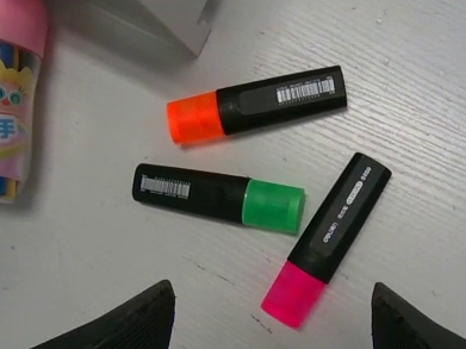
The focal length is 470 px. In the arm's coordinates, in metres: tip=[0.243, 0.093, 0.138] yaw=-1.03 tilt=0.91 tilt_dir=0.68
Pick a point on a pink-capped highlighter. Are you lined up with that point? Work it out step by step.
Pink-capped highlighter: at (316, 257)
Where the gripper would land, going straight down: (316, 272)
Offset right in the image ≈ 0.000 m
Offset up in the image ≈ 0.008 m
Image right, in the arm's axes = (cos(yaw), sin(yaw)) = (cos(-1.03), sin(-1.03)) = (0.515, -0.857)
Image up, in the arm's axes = (-sin(yaw), cos(yaw)) = (0.857, 0.515)
Move = offset right × image right + offset up × image up = 0.000 × (0.515, -0.857) + 0.008 × (0.857, 0.515) = (0.007, 0.004) m
Goal = tip + move = (0.243, 0.093) + (0.007, 0.004) = (0.250, 0.097) m
Distance to move = √(0.007² + 0.004²) = 0.008 m
Lined up (within 0.02 m)? 0.008 < 0.02, so yes
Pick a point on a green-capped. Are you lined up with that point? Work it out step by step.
Green-capped: at (273, 206)
Where the gripper would land, going straight down: (316, 272)
Offset right in the image ≈ -0.025 m
Offset up in the image ≈ 0.037 m
Image right, in the arm's axes = (cos(yaw), sin(yaw)) = (cos(-1.03), sin(-1.03)) = (0.515, -0.857)
Image up, in the arm's axes = (-sin(yaw), cos(yaw)) = (0.857, 0.515)
Move = offset right × image right + offset up × image up = -0.025 × (0.515, -0.857) + 0.037 × (0.857, 0.515) = (0.019, 0.040) m
Goal = tip + move = (0.243, 0.093) + (0.019, 0.040) = (0.262, 0.133) m
Distance to move = √(0.019² + 0.040²) = 0.044 m
Lined up (within 0.02 m)? 0.044 ≥ 0.02, so no
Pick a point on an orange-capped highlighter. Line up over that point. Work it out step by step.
Orange-capped highlighter: at (228, 111)
Where the gripper would land, going straight down: (316, 272)
Offset right in the image ≈ -0.050 m
Offset up in the image ≈ 0.091 m
Image right, in the arm's axes = (cos(yaw), sin(yaw)) = (cos(-1.03), sin(-1.03)) = (0.515, -0.857)
Image up, in the arm's axes = (-sin(yaw), cos(yaw)) = (0.857, 0.515)
Move = offset right × image right + offset up × image up = -0.050 × (0.515, -0.857) + 0.091 × (0.857, 0.515) = (0.052, 0.090) m
Goal = tip + move = (0.243, 0.093) + (0.052, 0.090) = (0.295, 0.183) m
Distance to move = √(0.052² + 0.090²) = 0.104 m
Lined up before moving (within 0.02 m)? 0.104 ≥ 0.02, so no
